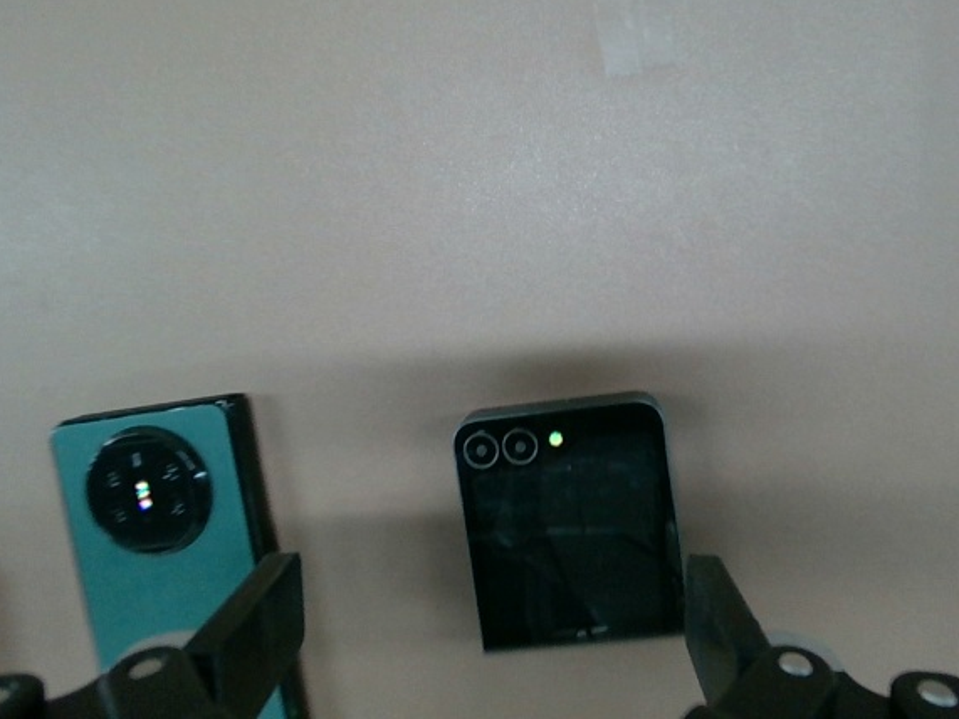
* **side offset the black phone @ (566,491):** 20 mm right
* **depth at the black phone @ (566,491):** 216 mm
